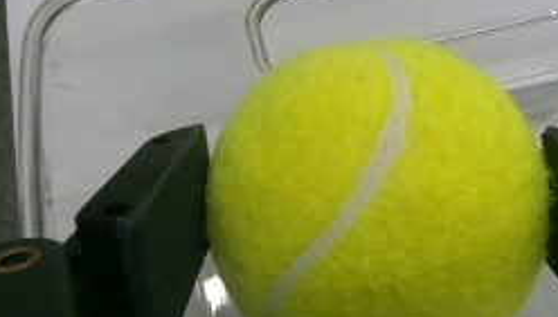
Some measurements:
The yellow tennis ball at x=376, y=212 lies at roughly 2.7 inches from the camera.
Seen from the camera, point x=14, y=201 lies at a depth of 35.9 inches.
Point x=318, y=160 has a depth from the camera of 2.9 inches.
From the lens, point x=439, y=156 is about 2.8 inches away.
